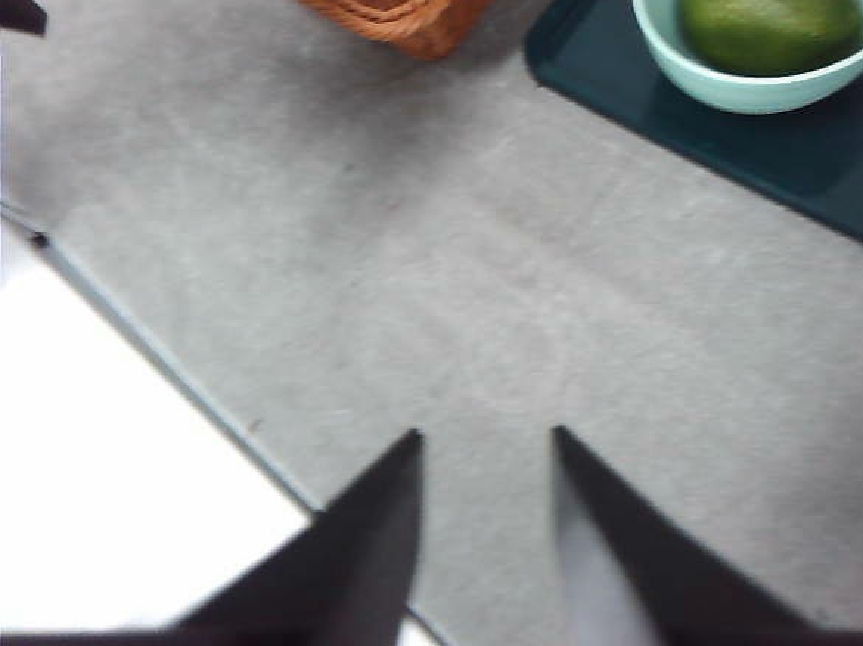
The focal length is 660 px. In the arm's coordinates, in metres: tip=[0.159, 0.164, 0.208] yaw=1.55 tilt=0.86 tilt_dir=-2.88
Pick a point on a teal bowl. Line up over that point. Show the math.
Teal bowl: at (670, 50)
Going straight down, the gripper lands at: (619, 542)
Error right in the picture: about 0.048 m
Error up in the picture: about 0.202 m
Picture right, in the arm's axes = (cos(yaw), sin(yaw)) = (cos(1.55), sin(1.55)) = (0.021, 1.000)
Picture up, in the arm's axes = (-sin(yaw), cos(yaw)) = (-1.000, 0.021)
Move = error right * picture right + error up * picture up = 0.048 * (0.021, 1.000) + 0.202 * (-1.000, 0.021) = (-0.201, 0.052) m
New position = tip + move = (0.159, 0.164) + (-0.201, 0.052) = (-0.042, 0.216) m
Distance to move = sqrt((-0.201)^2 + 0.052^2) = 0.208 m
Lined up before the move (within 0.02 m)? 0.208 >= 0.02, so no
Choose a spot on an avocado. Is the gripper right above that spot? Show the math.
Avocado: at (772, 12)
Going straight down, the gripper lands at: (619, 542)
Error right in the picture: about 0.094 m
Error up in the picture: about 0.217 m
Picture right, in the arm's axes = (cos(yaw), sin(yaw)) = (cos(1.55), sin(1.55)) = (0.021, 1.000)
Picture up, in the arm's axes = (-sin(yaw), cos(yaw)) = (-1.000, 0.021)
Move = error right * picture right + error up * picture up = 0.094 * (0.021, 1.000) + 0.217 * (-1.000, 0.021) = (-0.215, 0.099) m
New position = tip + move = (0.159, 0.164) + (-0.215, 0.099) = (-0.056, 0.263) m
Distance to move = sqrt((-0.215)^2 + 0.099^2) = 0.237 m
Lined up (within 0.02 m)? 0.237 >= 0.02, so no
